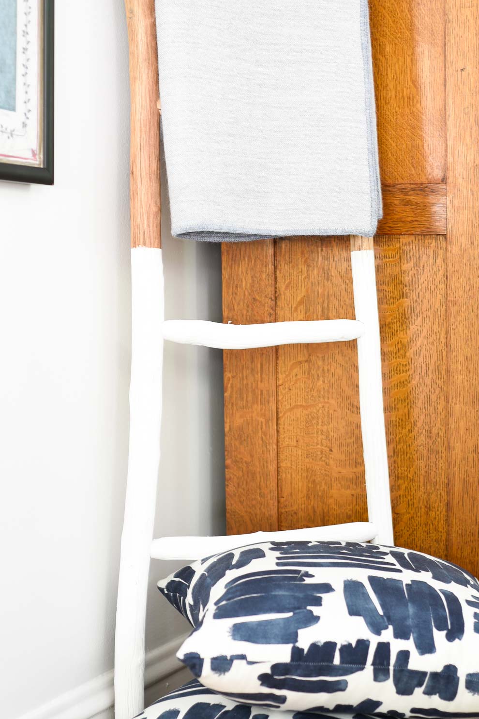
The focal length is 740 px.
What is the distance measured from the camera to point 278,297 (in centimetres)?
119

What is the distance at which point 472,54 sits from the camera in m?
1.11

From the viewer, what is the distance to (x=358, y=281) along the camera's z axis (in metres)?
1.12

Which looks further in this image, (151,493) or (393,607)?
(151,493)

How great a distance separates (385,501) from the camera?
3.68 ft

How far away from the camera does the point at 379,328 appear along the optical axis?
116 centimetres

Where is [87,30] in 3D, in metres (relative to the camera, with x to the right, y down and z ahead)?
(-0.21, -0.46, 1.02)

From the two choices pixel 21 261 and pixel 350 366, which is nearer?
pixel 21 261

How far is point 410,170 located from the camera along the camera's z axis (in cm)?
116

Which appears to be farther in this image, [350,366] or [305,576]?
[350,366]

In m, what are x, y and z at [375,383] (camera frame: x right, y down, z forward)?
(0.21, 0.04, 1.12)

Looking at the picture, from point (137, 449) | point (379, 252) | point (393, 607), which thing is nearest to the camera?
point (393, 607)

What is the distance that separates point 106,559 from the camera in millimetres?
1078

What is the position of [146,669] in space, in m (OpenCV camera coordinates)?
(-0.14, 0.47, 1.15)

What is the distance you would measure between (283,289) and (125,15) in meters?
0.48

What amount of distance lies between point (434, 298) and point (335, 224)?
0.68 ft

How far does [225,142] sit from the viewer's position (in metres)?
1.03

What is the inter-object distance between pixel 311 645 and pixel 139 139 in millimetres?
676

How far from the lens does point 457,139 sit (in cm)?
113

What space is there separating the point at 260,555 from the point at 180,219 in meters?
0.46

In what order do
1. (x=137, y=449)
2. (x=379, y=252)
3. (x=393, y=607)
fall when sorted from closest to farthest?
(x=393, y=607)
(x=137, y=449)
(x=379, y=252)

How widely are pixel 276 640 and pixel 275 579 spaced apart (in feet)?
0.26

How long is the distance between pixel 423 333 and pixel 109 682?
27.5 inches
